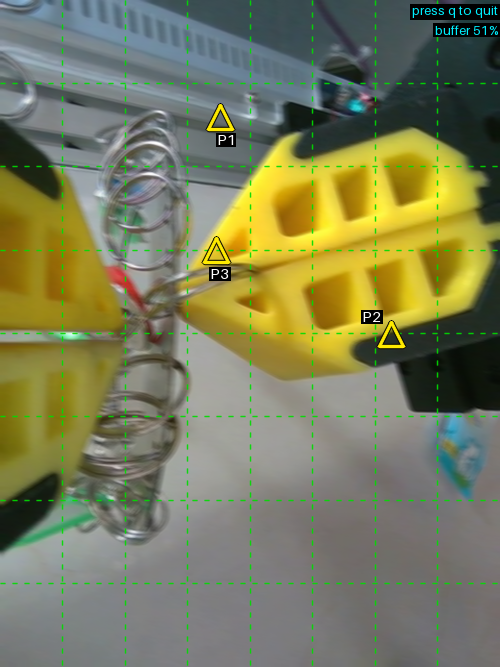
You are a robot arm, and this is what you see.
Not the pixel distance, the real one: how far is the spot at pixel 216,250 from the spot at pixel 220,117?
0.292m.
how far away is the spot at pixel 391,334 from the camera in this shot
0.081m.
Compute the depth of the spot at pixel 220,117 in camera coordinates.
0.329m.
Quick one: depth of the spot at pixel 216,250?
0.083m.
